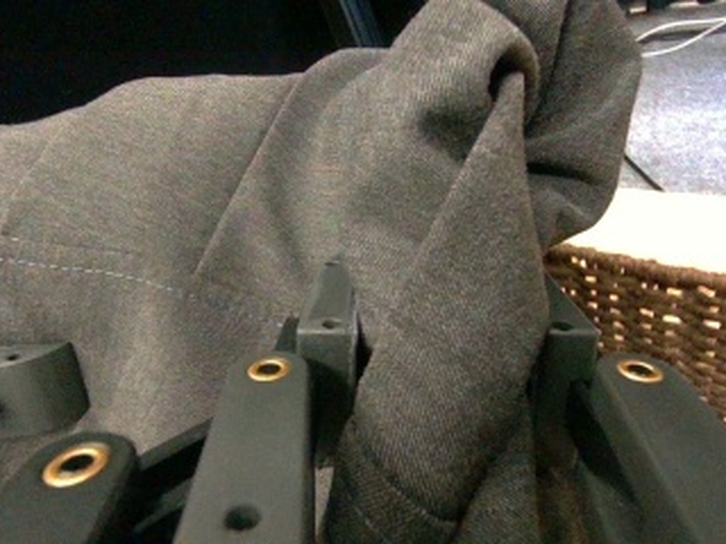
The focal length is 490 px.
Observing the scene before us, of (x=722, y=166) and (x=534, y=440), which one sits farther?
(x=722, y=166)

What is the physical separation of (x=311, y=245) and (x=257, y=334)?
0.076ft

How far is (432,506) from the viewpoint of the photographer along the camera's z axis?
0.067 m

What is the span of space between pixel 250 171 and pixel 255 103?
0.088 ft

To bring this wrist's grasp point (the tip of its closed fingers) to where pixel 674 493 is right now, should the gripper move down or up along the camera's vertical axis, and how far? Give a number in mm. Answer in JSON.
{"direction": "down", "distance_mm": 17}

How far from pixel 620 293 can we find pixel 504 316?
0.193 m

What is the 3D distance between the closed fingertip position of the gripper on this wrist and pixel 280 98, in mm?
70

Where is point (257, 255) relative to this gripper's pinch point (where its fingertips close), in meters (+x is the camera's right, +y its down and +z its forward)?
(-0.037, -0.011, 0.007)

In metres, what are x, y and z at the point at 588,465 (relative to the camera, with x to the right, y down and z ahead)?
(0.033, 0.028, 0.070)

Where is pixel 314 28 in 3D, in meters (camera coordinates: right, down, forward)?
(-0.144, -0.725, 1.463)

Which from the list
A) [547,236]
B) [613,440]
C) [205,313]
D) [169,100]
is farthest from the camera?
[169,100]

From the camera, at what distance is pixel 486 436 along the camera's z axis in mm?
69

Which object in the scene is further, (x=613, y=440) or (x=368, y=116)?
(x=368, y=116)

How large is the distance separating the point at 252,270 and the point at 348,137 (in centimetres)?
3.9

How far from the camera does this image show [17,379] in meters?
0.125

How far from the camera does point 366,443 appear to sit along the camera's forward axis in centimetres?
7.0

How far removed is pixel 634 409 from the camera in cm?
6.4

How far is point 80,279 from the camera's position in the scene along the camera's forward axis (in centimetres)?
13.2

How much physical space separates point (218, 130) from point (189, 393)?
7.0cm

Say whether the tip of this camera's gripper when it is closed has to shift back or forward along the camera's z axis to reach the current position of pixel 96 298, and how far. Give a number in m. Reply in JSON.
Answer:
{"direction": "forward", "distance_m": 0.021}

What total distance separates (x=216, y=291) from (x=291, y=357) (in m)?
0.051

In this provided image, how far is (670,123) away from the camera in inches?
53.00

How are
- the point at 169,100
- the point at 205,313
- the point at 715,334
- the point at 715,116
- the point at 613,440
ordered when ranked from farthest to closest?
the point at 715,116
the point at 715,334
the point at 169,100
the point at 205,313
the point at 613,440

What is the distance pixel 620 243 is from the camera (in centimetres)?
37.5

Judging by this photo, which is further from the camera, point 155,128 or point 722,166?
point 722,166

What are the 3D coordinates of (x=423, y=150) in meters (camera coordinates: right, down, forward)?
(0.010, -0.021, 0.083)

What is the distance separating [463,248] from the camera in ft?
0.234
